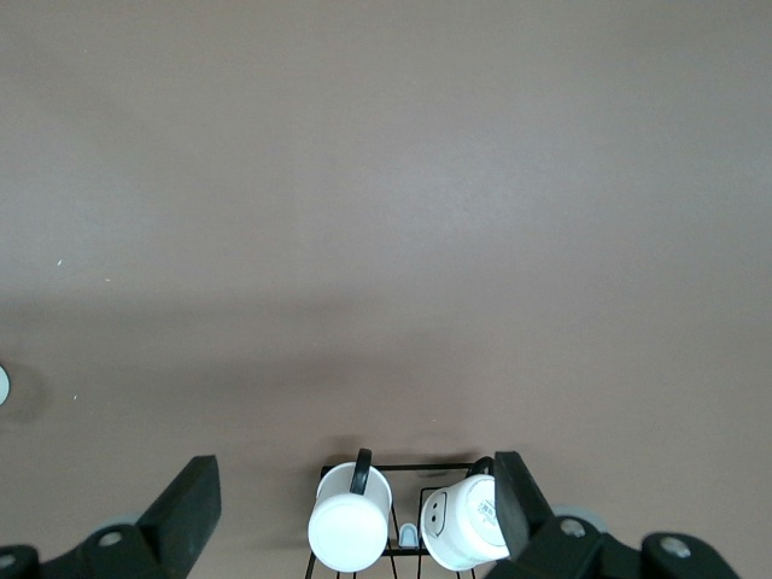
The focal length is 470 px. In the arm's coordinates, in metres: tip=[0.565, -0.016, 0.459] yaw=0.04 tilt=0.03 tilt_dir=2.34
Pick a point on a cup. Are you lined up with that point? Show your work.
Cup: at (350, 518)
Going straight down, the gripper lands at: (383, 303)
Error right in the picture ≈ -0.037 m
Error up in the picture ≈ -0.219 m
Picture right, in the arm's axes = (cos(yaw), sin(yaw)) = (cos(0.04), sin(0.04)) = (0.999, 0.040)
Picture up, in the arm's axes = (-sin(yaw), cos(yaw)) = (-0.040, 0.999)
Move = error right * picture right + error up * picture up = -0.037 * (0.999, 0.040) + (-0.219) * (-0.040, 0.999) = (-0.028, -0.220) m
New position = tip + move = (0.565, -0.016) + (-0.028, -0.220) = (0.537, -0.236) m
Length of the move = sqrt((-0.028)^2 + (-0.220)^2) = 0.222 m
Lined up (within 0.02 m)? 0.222 >= 0.02, so no
